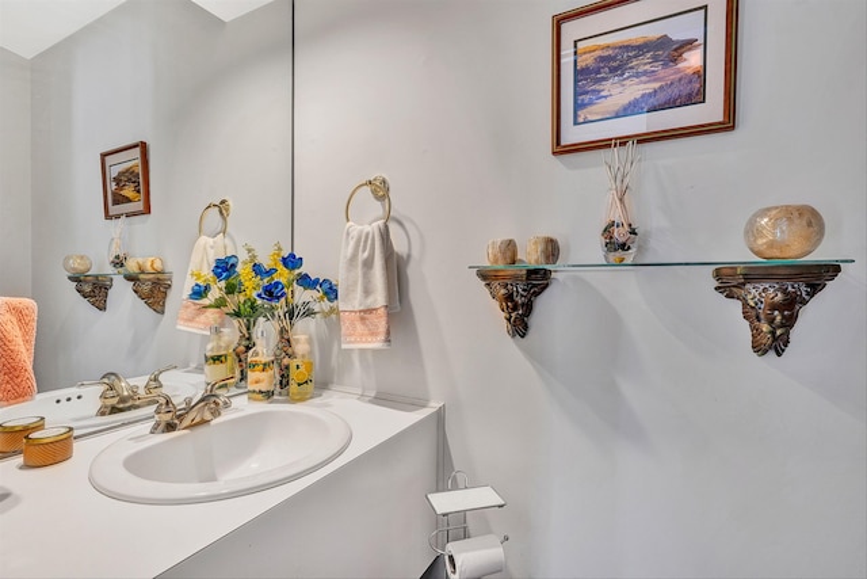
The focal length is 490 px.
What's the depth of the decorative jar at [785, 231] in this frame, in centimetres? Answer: 88.7cm.
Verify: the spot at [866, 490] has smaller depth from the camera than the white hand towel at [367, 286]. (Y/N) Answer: Y.
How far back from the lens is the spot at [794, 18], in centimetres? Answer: 97.3cm.
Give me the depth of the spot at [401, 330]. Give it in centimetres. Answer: 142.8cm.
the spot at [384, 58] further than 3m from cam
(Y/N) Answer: N.
